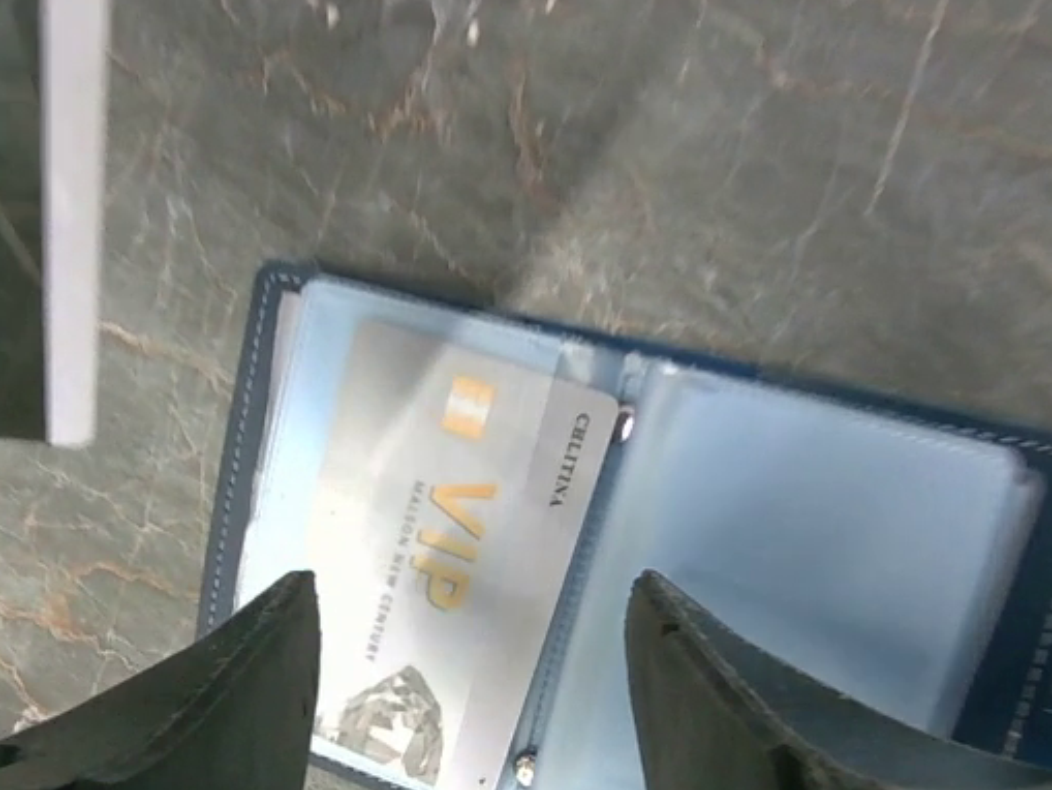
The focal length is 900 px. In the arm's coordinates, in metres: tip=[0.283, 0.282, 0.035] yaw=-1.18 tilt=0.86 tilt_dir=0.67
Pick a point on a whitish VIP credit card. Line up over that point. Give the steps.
Whitish VIP credit card: at (470, 437)
Where the gripper would land: (508, 567)
Error right in the image ≈ -0.007 m
Error up in the image ≈ 0.025 m
Image right, in the arm's axes = (cos(yaw), sin(yaw)) = (cos(-1.18), sin(-1.18)) = (0.381, -0.925)
Image up, in the arm's axes = (-sin(yaw), cos(yaw)) = (0.925, 0.381)
Move = error right · image right + error up · image up = -0.007 · (0.381, -0.925) + 0.025 · (0.925, 0.381) = (0.020, 0.016) m
Goal = tip + move = (0.283, 0.282) + (0.020, 0.016) = (0.303, 0.298) m
Length of the move = √(0.020² + 0.016²) = 0.026 m
Lined up already (within 0.02 m)? 0.026 ≥ 0.02, so no
